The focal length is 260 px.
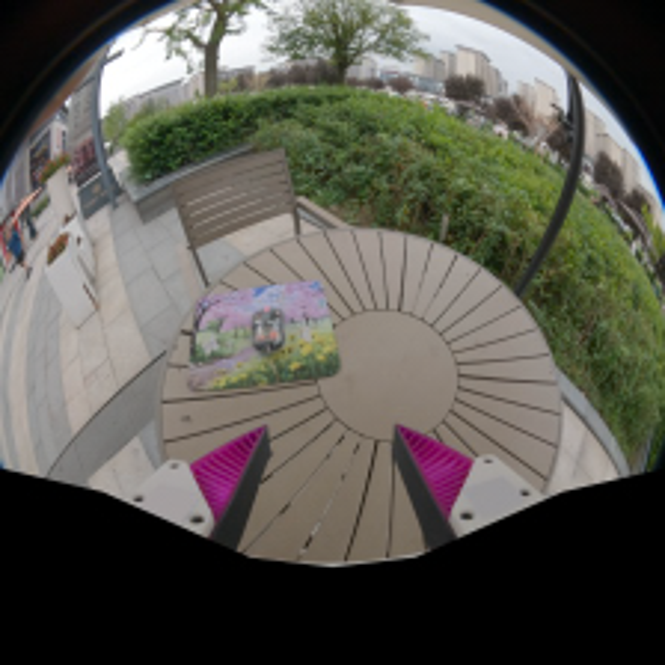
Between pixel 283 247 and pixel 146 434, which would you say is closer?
pixel 283 247

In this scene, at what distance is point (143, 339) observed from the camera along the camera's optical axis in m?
1.311

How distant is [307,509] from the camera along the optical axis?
301 mm

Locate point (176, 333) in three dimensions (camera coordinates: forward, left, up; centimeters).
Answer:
(45.2, 31.2, -0.5)

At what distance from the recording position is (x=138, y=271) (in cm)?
166.9

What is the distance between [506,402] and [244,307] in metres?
0.545

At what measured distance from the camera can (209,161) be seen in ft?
7.558

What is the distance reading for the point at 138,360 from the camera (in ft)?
4.025

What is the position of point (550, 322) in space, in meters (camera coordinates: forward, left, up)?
(1.241, -1.426, 0.062)

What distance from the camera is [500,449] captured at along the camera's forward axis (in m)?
0.345

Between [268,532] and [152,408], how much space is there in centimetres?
120.5

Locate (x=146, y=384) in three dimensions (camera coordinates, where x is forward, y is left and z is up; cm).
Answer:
(116.3, 104.8, -29.8)

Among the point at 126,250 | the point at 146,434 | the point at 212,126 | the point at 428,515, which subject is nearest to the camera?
the point at 428,515

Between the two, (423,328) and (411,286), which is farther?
(411,286)

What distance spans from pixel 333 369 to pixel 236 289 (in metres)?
0.283

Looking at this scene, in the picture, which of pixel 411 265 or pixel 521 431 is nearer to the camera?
pixel 521 431

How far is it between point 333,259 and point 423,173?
167.8 centimetres

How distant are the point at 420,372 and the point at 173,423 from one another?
43.3 cm

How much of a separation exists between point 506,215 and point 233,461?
5.993 ft

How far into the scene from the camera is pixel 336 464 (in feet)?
1.123

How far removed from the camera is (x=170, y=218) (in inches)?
83.46

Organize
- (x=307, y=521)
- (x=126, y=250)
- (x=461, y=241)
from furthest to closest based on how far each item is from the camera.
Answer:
(x=126, y=250) > (x=461, y=241) > (x=307, y=521)

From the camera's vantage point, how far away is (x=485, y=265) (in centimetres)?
153.2
